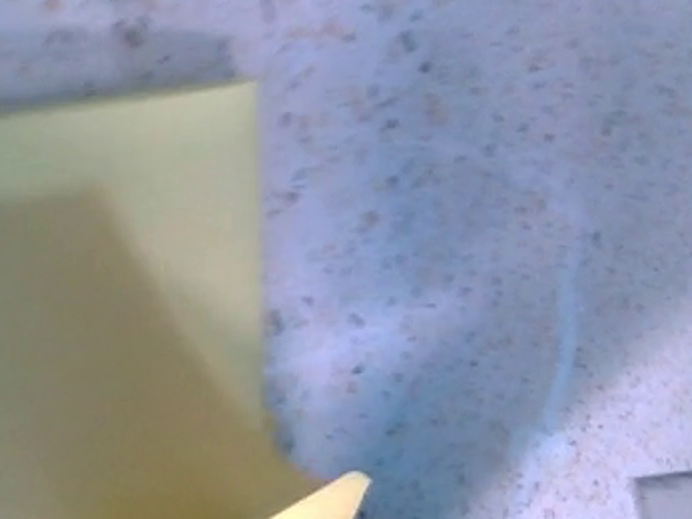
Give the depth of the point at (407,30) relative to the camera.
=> 144 millimetres.
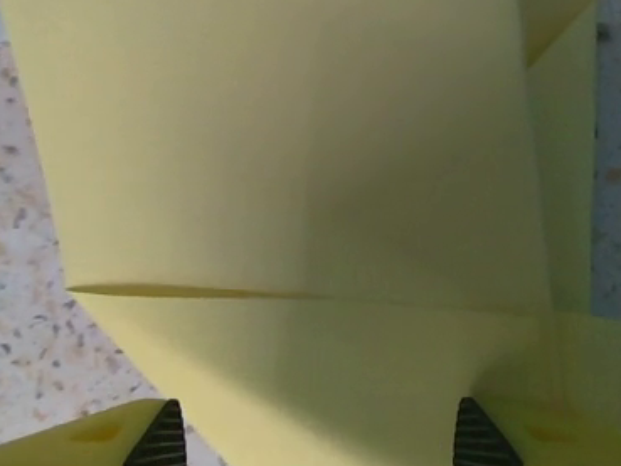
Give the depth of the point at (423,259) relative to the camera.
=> 101 millimetres.
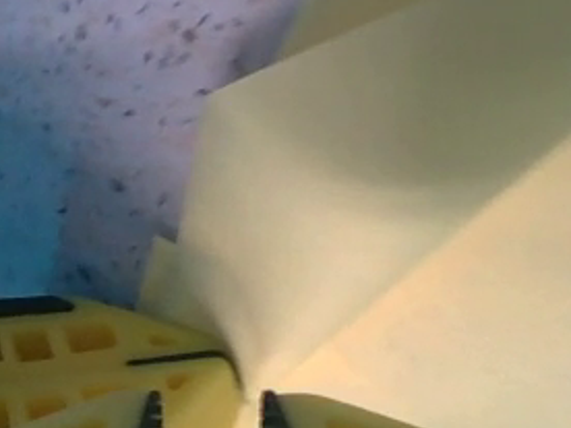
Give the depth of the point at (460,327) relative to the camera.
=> 152 millimetres.
